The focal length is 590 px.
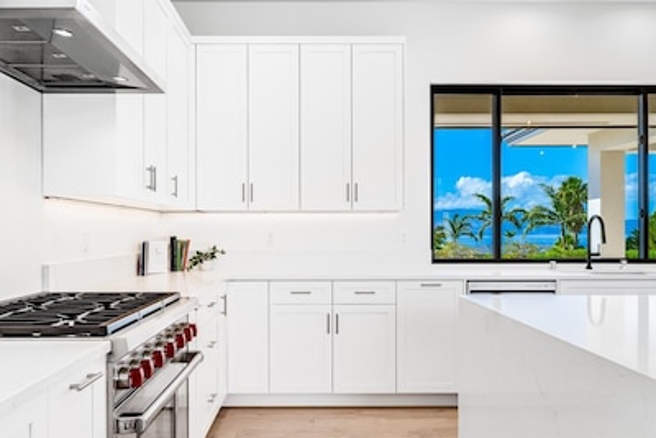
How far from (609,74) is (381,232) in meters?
2.13

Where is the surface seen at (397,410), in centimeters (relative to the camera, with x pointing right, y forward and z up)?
(47, 389, -130)

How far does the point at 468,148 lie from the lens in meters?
4.68

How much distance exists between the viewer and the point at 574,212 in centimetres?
467

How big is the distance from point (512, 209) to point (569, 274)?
84cm

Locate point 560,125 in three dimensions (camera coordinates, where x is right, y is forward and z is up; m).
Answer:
(1.84, 4.75, 0.73)

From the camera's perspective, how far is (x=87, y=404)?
142 cm

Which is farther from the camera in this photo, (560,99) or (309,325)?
(560,99)

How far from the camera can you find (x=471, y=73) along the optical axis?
4.58 m

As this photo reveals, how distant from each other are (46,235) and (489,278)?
2699 millimetres

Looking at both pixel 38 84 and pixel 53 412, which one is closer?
pixel 53 412

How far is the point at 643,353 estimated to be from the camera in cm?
123

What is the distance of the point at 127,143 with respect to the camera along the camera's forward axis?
282 centimetres

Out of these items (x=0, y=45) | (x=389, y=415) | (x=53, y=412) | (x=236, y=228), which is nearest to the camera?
(x=53, y=412)

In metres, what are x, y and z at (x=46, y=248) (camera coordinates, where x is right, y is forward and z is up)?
(-1.27, 2.61, -0.14)

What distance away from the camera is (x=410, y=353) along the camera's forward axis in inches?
154

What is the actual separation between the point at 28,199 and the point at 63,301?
514mm

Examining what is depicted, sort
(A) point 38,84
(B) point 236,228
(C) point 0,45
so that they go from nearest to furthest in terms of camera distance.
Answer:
(C) point 0,45 → (A) point 38,84 → (B) point 236,228

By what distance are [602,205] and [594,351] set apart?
3.81 metres

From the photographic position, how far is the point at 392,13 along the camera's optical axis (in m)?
4.57

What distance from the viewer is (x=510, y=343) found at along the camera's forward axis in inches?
74.9

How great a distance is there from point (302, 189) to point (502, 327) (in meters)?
2.43
